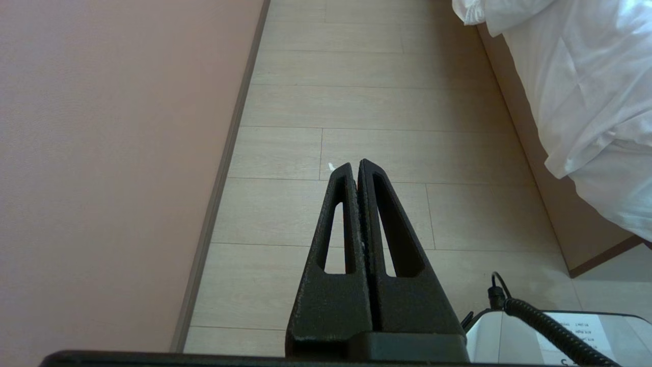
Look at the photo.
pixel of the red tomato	no red tomato in this image
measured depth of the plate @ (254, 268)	no plate in this image
